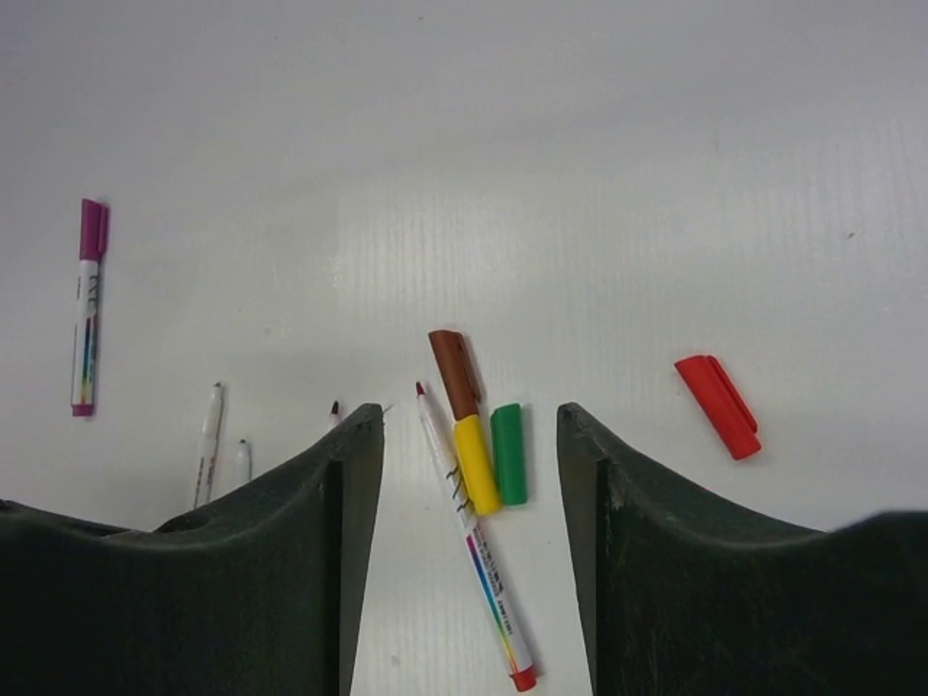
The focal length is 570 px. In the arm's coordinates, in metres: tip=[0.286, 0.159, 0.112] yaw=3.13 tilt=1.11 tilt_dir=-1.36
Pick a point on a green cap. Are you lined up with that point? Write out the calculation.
Green cap: pixel (508, 416)
Going straight down, the gripper lands at: (567, 429)
Error right in the picture ≈ -0.023 m
Error up in the picture ≈ 0.006 m
Picture right, in the arm's axes = (cos(yaw), sin(yaw)) = (cos(3.13), sin(3.13)) = (-1.000, 0.012)
Picture up, in the arm's axes = (-sin(yaw), cos(yaw)) = (-0.012, -1.000)
Move = error right × picture right + error up × picture up = -0.023 × (-1.000, 0.012) + 0.006 × (-0.012, -1.000) = (0.023, -0.006) m
New position = tip + move = (0.286, 0.159) + (0.023, -0.006) = (0.309, 0.153) m
Length of the move = √(0.023² + (-0.006)²) = 0.024 m
Lined up (within 0.02 m)? 0.024 ≥ 0.02, so no
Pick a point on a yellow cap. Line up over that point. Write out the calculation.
Yellow cap: pixel (469, 434)
Going straight down, the gripper lands at: (567, 429)
Error right in the picture ≈ -0.041 m
Error up in the picture ≈ -0.001 m
Picture right, in the arm's axes = (cos(yaw), sin(yaw)) = (cos(3.13), sin(3.13)) = (-1.000, 0.012)
Picture up, in the arm's axes = (-sin(yaw), cos(yaw)) = (-0.012, -1.000)
Move = error right × picture right + error up × picture up = -0.041 × (-1.000, 0.012) + (-0.001) × (-0.012, -1.000) = (0.041, 0.001) m
New position = tip + move = (0.286, 0.159) + (0.041, 0.001) = (0.327, 0.160) m
Length of the move = √(0.041² + 0.001²) = 0.041 m
Lined up already (within 0.02 m)? 0.041 ≥ 0.02, so no
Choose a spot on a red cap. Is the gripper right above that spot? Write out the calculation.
Red cap: pixel (703, 376)
Going straight down, the gripper lands at: (567, 429)
Error right in the picture ≈ 0.055 m
Error up in the picture ≈ 0.019 m
Picture right, in the arm's axes = (cos(yaw), sin(yaw)) = (cos(3.13), sin(3.13)) = (-1.000, 0.012)
Picture up, in the arm's axes = (-sin(yaw), cos(yaw)) = (-0.012, -1.000)
Move = error right × picture right + error up × picture up = 0.055 × (-1.000, 0.012) + 0.019 × (-0.012, -1.000) = (-0.055, -0.018) m
New position = tip + move = (0.286, 0.159) + (-0.055, -0.018) = (0.231, 0.141) m
Length of the move = √((-0.055)² + (-0.018)²) = 0.058 m
Lined up (within 0.02 m)? 0.058 ≥ 0.02, so no
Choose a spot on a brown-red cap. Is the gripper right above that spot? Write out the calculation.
Brown-red cap: pixel (450, 348)
Going straight down, the gripper lands at: (567, 429)
Error right in the picture ≈ -0.049 m
Error up in the picture ≈ 0.036 m
Picture right, in the arm's axes = (cos(yaw), sin(yaw)) = (cos(3.13), sin(3.13)) = (-1.000, 0.012)
Picture up, in the arm's axes = (-sin(yaw), cos(yaw)) = (-0.012, -1.000)
Move = error right × picture right + error up × picture up = -0.049 × (-1.000, 0.012) + 0.036 × (-0.012, -1.000) = (0.049, -0.037) m
New position = tip + move = (0.286, 0.159) + (0.049, -0.037) = (0.335, 0.122) m
Length of the move = √(0.049² + (-0.037)²) = 0.061 m
Lined up (within 0.02 m)? 0.061 ≥ 0.02, so no
